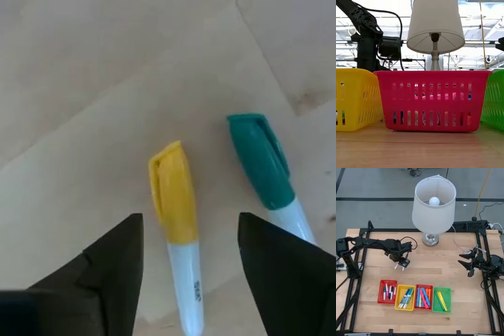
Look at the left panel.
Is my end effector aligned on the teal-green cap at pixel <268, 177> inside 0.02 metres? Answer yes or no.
no
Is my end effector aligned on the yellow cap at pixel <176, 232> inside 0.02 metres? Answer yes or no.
yes
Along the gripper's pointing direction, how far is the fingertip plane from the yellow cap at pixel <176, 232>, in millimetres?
7 millimetres
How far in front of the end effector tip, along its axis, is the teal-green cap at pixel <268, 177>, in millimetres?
8 millimetres
